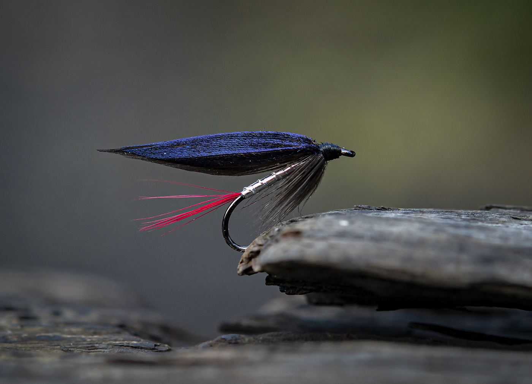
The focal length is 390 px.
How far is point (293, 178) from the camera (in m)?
0.070
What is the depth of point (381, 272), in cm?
4.3
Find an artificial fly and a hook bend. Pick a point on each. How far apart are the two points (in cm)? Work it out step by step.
Artificial fly: at (241, 160), depth ≈ 6.7 cm
Hook bend: at (227, 223), depth ≈ 7.0 cm
Offset in the image plane ≈ 1.1 cm
Depth offset = 7.0 - 6.7 = 0.3 cm
Straight-line distance = √(offset in the image plane² + depth offset²) = √(1.1² + 0.3²) = 1.1 cm
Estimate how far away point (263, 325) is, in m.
0.076
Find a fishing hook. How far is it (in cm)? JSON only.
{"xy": [257, 190], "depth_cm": 6.9}
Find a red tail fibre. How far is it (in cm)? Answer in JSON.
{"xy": [191, 212], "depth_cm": 6.9}
